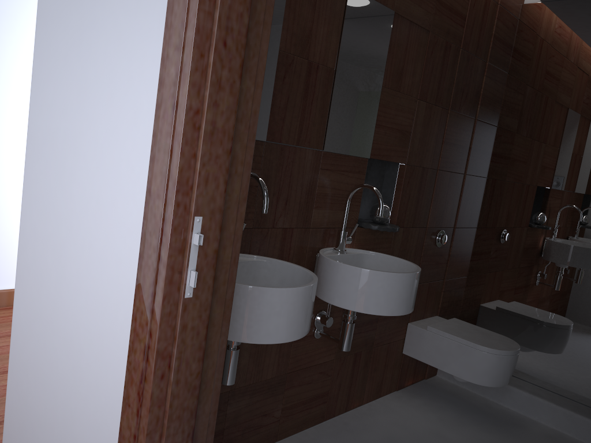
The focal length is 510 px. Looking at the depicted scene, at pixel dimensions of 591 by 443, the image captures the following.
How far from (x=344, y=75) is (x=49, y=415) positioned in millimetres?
1549

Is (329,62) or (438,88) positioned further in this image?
(438,88)

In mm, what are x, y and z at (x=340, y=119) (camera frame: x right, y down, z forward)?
(185, -418, 2090)

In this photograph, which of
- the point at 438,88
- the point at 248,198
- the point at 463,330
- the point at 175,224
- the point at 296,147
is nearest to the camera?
the point at 175,224

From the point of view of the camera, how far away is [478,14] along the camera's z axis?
8.90 feet

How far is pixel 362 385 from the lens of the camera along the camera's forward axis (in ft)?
8.65

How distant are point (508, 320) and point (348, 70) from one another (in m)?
1.91

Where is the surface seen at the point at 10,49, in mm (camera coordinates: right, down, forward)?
(-1681, -1011, 3014)

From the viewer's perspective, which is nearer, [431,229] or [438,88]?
[438,88]

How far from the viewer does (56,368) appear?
1.23 m

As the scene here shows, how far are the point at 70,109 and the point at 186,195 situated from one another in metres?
0.55

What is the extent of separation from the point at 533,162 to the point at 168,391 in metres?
2.74

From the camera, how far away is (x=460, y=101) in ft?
9.05

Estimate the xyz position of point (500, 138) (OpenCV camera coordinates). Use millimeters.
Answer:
(1250, -510, 3127)

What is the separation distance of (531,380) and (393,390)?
83cm

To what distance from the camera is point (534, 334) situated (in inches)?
117

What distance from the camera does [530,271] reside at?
300 centimetres

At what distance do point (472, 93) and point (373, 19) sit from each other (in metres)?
1.00

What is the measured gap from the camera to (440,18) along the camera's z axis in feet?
8.10

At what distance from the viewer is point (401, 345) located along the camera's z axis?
9.37 ft

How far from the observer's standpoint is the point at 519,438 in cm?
259

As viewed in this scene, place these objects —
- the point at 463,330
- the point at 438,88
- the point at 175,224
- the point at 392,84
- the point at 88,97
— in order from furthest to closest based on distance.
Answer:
the point at 463,330
the point at 438,88
the point at 392,84
the point at 88,97
the point at 175,224

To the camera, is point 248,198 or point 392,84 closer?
point 248,198
